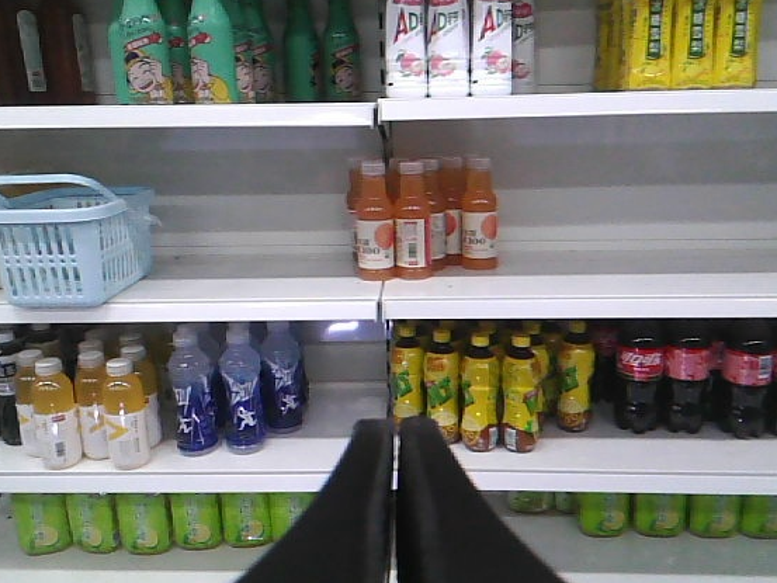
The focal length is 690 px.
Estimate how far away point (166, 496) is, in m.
1.118
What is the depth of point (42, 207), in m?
1.206
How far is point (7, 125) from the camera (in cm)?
100.5
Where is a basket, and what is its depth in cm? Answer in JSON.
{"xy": [70, 246], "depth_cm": 102.7}
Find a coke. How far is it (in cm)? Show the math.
Position in the image: (640, 351)
Opposite edges: (617, 375), (661, 377)
Size in pixels = √((661 - 617)² + (377 - 375)²) = 44 px
Actual size ≈ 6.2 cm
Depth = focal length · actual size / size in pixels = 690 · 6.2 / 44 = 97.2 cm
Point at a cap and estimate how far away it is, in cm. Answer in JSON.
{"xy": [47, 367], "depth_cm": 115.4}
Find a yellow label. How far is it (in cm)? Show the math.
Position in the image: (701, 30)
Opposite edges: (675, 33), (714, 35)
Size in pixels = √((714 - 675)² + (35 - 33)²) = 39 px
Actual size ≈ 5.7 cm
Depth = focal length · actual size / size in pixels = 690 · 5.7 / 39 = 100.8 cm
